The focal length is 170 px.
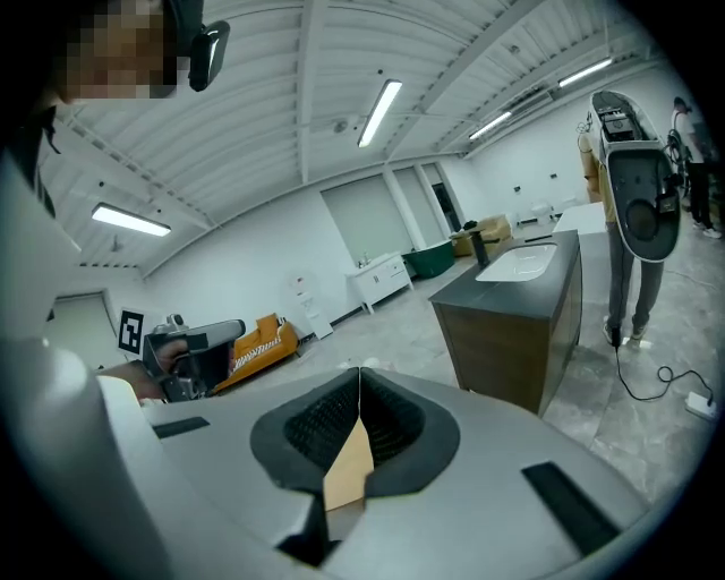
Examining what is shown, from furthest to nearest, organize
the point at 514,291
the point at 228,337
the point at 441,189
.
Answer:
the point at 441,189, the point at 514,291, the point at 228,337

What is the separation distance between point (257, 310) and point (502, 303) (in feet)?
11.09

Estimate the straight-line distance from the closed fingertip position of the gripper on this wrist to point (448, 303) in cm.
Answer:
63.9

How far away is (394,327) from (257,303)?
7.984 ft

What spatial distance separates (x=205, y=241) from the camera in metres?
2.49

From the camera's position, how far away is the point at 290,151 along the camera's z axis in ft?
6.68

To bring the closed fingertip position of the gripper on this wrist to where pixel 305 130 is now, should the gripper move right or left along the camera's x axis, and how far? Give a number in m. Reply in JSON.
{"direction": "left", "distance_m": 0.674}

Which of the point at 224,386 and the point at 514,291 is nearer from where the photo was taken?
the point at 514,291

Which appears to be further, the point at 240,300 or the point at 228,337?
the point at 240,300

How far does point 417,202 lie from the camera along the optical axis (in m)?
4.01

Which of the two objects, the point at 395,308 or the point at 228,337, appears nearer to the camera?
the point at 228,337

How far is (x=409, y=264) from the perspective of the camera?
11.765ft

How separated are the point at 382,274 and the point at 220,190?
3020 millimetres

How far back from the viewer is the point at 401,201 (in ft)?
11.99

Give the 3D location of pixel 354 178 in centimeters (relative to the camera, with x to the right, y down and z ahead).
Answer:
(-18.4, -226.6, 330.2)

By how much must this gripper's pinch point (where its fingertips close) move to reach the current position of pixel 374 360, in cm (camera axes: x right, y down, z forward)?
(5.8, 28.0, 59.8)

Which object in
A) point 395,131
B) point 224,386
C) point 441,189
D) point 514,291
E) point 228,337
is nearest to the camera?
point 228,337

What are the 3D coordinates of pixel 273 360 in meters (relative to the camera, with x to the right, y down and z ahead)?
(-1.380, 1.186, 2.343)

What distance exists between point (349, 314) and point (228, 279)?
7.876 ft

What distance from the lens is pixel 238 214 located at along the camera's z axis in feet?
8.34

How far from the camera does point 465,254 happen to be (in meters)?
3.58

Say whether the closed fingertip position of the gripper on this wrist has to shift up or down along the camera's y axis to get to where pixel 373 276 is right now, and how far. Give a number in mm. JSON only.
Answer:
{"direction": "up", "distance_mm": 184}

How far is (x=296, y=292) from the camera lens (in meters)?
2.87

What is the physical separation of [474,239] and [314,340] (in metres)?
2.88

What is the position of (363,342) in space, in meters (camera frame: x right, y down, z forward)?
(0.006, 0.776, 2.199)

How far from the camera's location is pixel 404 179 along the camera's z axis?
3890 mm

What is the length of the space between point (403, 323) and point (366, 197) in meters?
2.84
